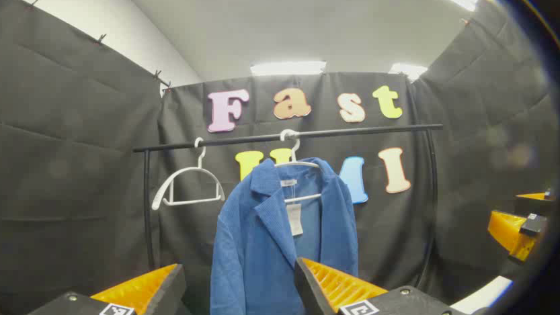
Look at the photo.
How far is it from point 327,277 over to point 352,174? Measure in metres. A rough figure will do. My estimate is 1.2 m.
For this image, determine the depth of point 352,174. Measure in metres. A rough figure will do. 1.3 m from the camera.
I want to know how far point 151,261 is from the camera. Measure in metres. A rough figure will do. The camera is 0.6 m from point 151,261.
